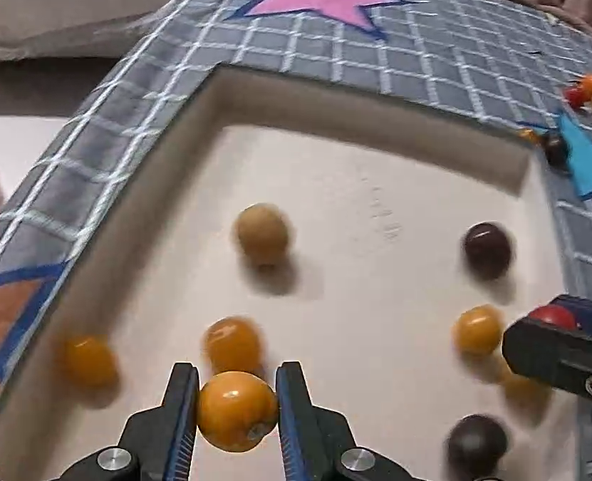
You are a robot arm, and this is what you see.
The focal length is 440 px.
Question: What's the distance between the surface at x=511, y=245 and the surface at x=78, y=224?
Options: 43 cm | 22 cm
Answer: 22 cm

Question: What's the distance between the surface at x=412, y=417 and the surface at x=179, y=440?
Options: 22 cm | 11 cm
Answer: 11 cm

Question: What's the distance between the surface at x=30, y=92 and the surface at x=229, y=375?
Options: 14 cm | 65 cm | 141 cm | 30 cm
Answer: 141 cm

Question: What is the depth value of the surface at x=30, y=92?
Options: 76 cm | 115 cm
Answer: 115 cm

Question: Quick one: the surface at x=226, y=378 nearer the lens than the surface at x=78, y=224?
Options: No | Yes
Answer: Yes

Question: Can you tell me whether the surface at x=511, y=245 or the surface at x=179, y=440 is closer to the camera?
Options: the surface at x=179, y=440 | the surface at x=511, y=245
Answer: the surface at x=179, y=440

